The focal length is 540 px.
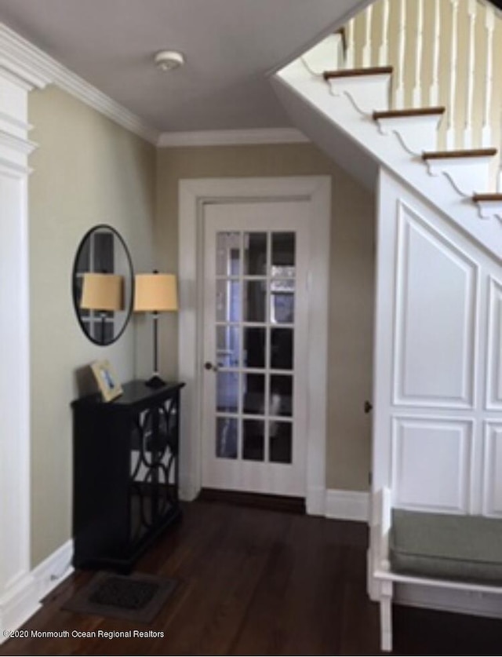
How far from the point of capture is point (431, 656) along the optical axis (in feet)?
6.97

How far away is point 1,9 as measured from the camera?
6.43 ft

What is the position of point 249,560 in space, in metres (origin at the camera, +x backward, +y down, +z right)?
(-2.88, 1.24, -0.01)

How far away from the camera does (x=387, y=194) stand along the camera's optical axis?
2.38 m

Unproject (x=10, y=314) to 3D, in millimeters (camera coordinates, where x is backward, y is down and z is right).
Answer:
(-2244, -59, -1004)

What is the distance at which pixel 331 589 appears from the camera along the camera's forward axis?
2.60 meters

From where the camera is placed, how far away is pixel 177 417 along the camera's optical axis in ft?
11.1

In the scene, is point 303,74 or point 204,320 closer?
point 303,74

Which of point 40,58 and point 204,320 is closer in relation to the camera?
point 40,58

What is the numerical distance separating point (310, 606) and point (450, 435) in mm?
1006

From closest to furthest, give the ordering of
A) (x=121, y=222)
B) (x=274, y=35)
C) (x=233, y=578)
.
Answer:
1. (x=274, y=35)
2. (x=233, y=578)
3. (x=121, y=222)

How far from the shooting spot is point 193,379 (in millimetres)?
3668

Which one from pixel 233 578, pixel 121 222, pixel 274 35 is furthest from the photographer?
pixel 121 222

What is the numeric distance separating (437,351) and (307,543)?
4.65ft

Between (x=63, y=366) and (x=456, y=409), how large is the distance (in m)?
1.88

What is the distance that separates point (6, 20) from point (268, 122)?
63.2 inches

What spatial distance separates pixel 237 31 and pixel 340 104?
559mm

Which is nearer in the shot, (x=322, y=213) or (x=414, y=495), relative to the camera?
(x=414, y=495)

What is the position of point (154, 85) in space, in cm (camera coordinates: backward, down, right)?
(-271, -122, -49)

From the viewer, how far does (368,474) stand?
340cm

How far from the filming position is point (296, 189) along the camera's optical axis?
11.3 feet

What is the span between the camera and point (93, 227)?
9.61 ft

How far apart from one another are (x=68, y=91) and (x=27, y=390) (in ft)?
4.78
